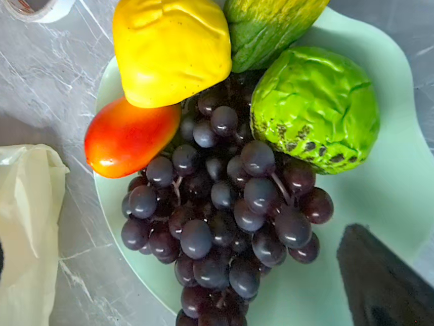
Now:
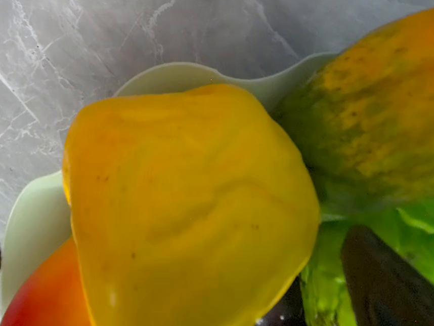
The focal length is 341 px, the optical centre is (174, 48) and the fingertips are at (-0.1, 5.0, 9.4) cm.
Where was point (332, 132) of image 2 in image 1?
out of view
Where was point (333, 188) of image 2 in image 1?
[238, 27]
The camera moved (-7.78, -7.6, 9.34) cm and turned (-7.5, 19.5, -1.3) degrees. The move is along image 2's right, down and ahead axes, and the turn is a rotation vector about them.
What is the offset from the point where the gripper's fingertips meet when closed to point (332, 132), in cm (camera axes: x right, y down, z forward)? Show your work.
Match in image 1: out of view, so can't triangulate
Estimated depth ≈ 9.9 cm
Right of the camera = (x - centre x) * depth / focal length = (332 - 174) * 9.9 / 341 = 4.6 cm
Down from the camera = (y - centre y) * depth / focal length = (132 - 48) * 9.9 / 341 = 2.4 cm
From the fingertips = (right, down, depth) - fingertips = (4.6, 2.4, 9.9) - (-0.1, 5.0, 9.4) = (4.7, -2.6, 0.5) cm
Is that point where the fingertips would close? no
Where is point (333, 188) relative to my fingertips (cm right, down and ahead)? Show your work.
Match in image 1: (238, 27)
Lens distortion: small
With the camera's turn undone = (238, 27) rotated by (7.5, -19.5, 1.3) degrees = (122, -18)
Shift in x = 122 - 333 = -211 px
Pixels from centre = 122 - 174 = -52 px
Depth = (focal length * move right - pixels from centre * move ahead) / shift = (341 * (-7.78) - (-52) * 9.34) / (-211) = (-2652.98 - (-485.68)) / (-211) = -2167.3 / (-211) = 10.3 cm
Right of the camera ≈ 4.7 cm
Down from the camera ≈ 3.9 cm
From the fingertips = (right, down, depth) - fingertips = (4.7, 3.9, 10.3) - (-0.1, 5.0, 9.4) = (4.8, -1.1, 0.9) cm
Is that point where the fingertips would close? maybe
